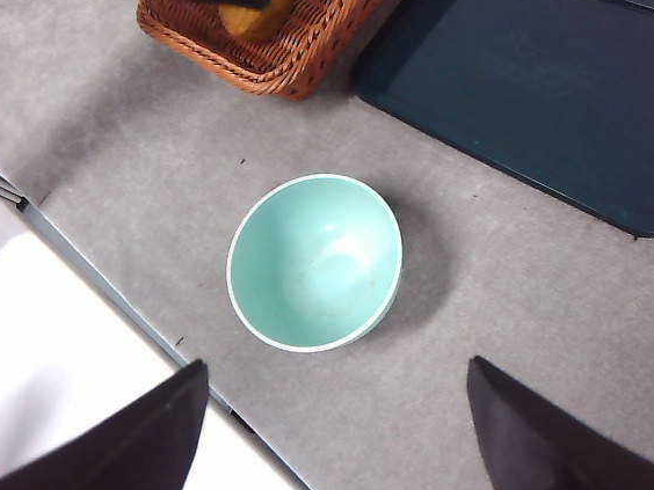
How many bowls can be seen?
There is one bowl.
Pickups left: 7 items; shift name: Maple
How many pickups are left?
There are 7 items left to pick up.
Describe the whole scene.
A pale green bowl with nothing in it sits on a grey surface near the middle of the view. A brown woven basket holding something yellowish is partly visible at the top, and a dark tray is at the upper right. Two dark gripper fingers reach in from the bottom, and a bright white area fills the lower left.
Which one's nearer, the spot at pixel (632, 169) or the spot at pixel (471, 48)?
the spot at pixel (632, 169)
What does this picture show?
It shows an empty mint-green bowl on a grey surface, with part of a wicker basket and a dark tray nearby.
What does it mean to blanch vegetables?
It means boiling them briefly and then cooling them quickly in ice water.
